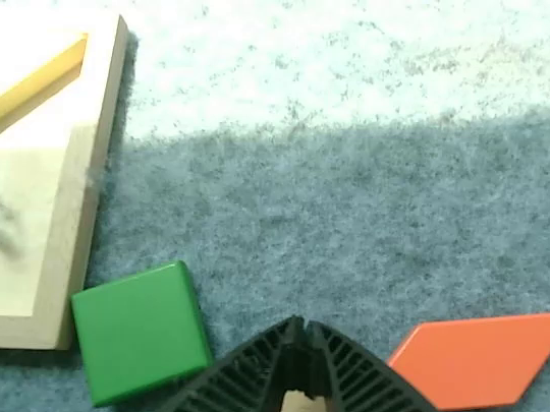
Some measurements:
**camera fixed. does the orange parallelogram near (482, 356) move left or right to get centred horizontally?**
Left.

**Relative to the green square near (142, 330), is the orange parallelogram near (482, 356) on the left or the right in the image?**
Right.

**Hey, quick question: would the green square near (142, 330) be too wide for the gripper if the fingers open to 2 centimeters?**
Yes.

